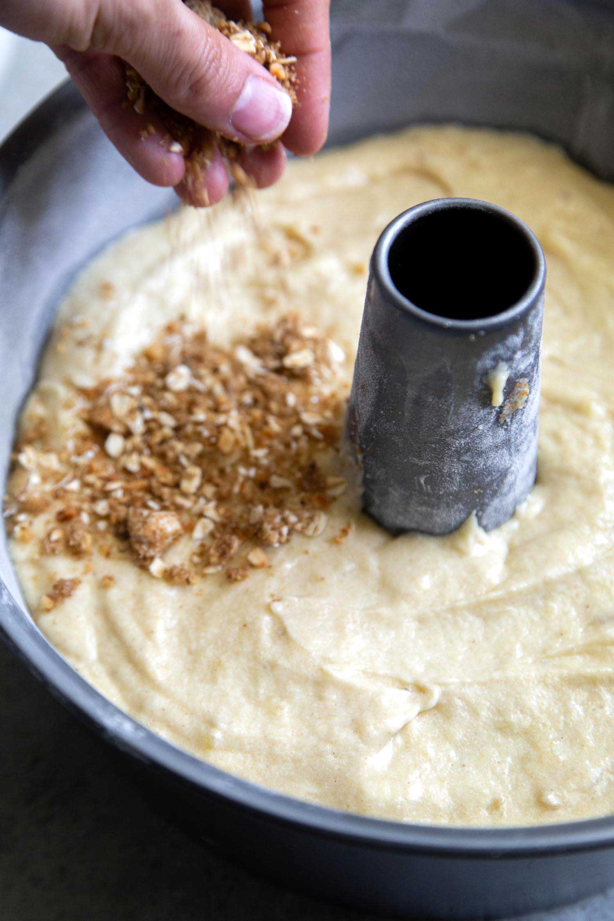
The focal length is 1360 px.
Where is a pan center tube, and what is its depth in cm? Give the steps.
Location: (450, 366)
Edges: (434, 532), (461, 198)
Apparent span = sqrt((461 - 434)**2 + (532 - 198)**2) = 335 px
Physical span ~ 8.0 cm
Distance = focal length * physical span / apparent span = 1360 * 8.0 / 335 = 32.5 cm
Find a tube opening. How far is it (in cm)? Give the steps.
Location: (462, 262)
Edges: (389, 260), (538, 265)
Apparent span = sqrt((538 - 389)**2 + (265 - 260)**2) = 149 px
Physical span ~ 3.6 cm
Distance = focal length * physical span / apparent span = 1360 * 3.6 / 149 = 32.9 cm
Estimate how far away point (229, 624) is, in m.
0.333
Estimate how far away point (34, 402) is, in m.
0.382
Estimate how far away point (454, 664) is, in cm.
32.5
